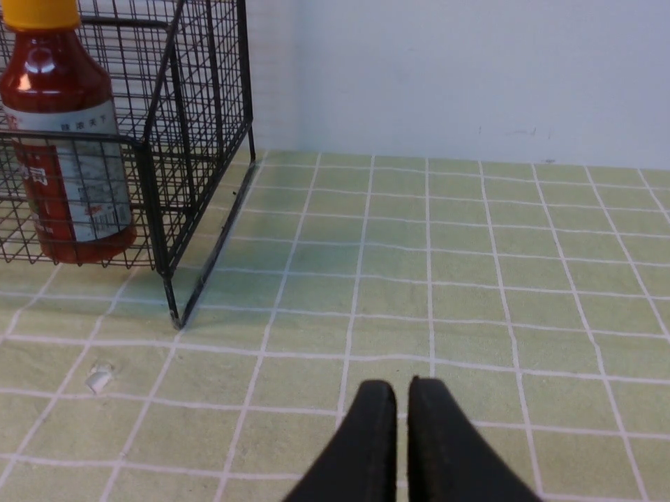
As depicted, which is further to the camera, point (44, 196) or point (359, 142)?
point (359, 142)

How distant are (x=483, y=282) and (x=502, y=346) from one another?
0.219 feet

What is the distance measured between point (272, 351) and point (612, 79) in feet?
1.27

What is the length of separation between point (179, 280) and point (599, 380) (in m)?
0.27

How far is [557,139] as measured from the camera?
0.58 m

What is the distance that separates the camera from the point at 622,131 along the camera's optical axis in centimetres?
56.6

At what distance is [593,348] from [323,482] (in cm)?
33.5

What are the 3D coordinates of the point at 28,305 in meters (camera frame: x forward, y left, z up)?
(0.409, 0.189, -0.034)

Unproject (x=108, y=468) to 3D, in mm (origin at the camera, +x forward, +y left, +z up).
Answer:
(304, 105, -102)

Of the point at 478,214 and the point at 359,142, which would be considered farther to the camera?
the point at 359,142

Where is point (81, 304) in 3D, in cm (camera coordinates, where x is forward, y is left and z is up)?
(40.9, 15.7, -3.3)

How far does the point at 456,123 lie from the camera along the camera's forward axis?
57.8 centimetres

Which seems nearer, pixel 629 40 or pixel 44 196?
pixel 44 196

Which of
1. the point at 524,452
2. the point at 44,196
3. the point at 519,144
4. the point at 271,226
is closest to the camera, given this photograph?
the point at 524,452

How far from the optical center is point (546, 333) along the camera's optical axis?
38.5 cm

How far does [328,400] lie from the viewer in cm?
33.8

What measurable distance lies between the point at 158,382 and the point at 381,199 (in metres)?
0.25

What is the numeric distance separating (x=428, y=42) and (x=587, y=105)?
0.15 metres

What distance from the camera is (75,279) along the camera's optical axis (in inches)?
16.99

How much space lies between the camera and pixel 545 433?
319 mm

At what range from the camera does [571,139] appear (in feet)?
1.89

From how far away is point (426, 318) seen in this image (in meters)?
0.40

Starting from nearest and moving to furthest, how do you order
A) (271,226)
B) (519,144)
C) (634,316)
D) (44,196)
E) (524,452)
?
(524,452), (44,196), (634,316), (271,226), (519,144)
